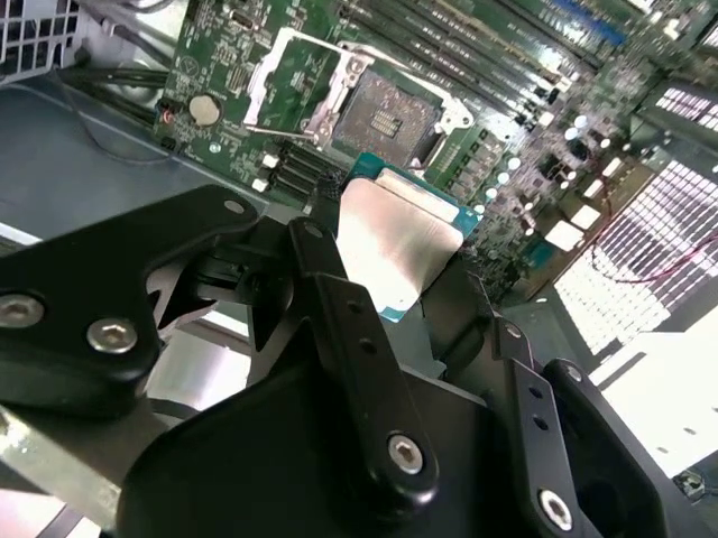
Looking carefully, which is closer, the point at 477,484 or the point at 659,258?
the point at 477,484

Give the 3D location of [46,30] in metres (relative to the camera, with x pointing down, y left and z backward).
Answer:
(-0.140, 0.183, -0.260)

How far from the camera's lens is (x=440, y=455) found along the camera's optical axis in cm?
7.2

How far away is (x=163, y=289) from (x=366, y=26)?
0.243 m

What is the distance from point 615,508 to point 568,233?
0.864ft

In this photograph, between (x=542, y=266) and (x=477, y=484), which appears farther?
(x=542, y=266)

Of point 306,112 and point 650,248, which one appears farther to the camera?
point 306,112

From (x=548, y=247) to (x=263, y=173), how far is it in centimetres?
22.1

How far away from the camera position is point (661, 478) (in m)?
0.084

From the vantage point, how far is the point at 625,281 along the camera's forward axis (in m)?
0.269

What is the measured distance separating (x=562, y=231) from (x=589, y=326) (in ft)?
0.236

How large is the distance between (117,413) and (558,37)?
30.9 cm

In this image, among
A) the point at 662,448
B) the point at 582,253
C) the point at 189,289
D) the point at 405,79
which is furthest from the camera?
the point at 662,448

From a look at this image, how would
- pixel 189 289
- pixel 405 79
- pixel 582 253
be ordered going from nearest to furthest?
pixel 189 289, pixel 405 79, pixel 582 253

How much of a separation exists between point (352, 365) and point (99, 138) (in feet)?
0.968

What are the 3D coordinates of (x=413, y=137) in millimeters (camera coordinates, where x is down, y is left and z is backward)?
(-90, -39, -308)

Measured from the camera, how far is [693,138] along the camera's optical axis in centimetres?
24.4

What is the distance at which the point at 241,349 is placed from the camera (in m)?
0.220

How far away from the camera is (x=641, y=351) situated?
23.3 centimetres

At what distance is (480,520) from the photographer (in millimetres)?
65

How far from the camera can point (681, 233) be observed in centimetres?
24.7

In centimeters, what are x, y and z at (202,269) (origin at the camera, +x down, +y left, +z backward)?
(0.1, 3.5, -10.0)

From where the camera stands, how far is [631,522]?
78 millimetres
